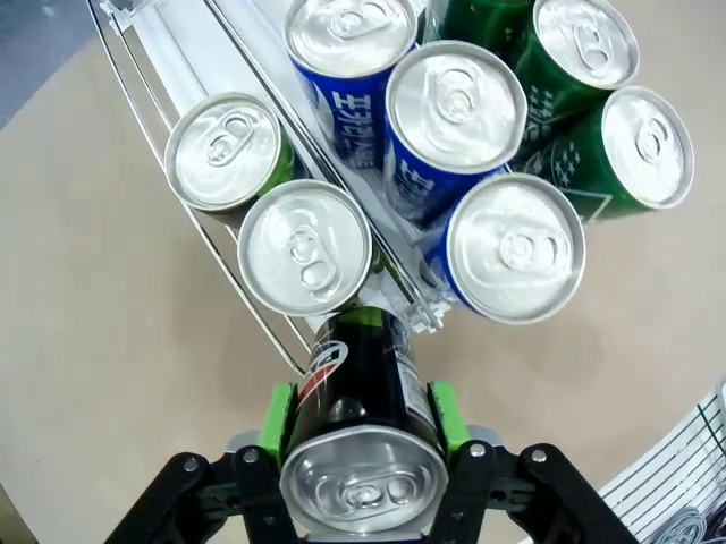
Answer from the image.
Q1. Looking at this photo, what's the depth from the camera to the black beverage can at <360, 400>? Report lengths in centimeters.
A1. 11.5 centimeters

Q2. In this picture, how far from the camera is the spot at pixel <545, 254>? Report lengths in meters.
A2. 0.135 meters

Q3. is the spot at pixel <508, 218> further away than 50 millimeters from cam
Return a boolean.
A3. true

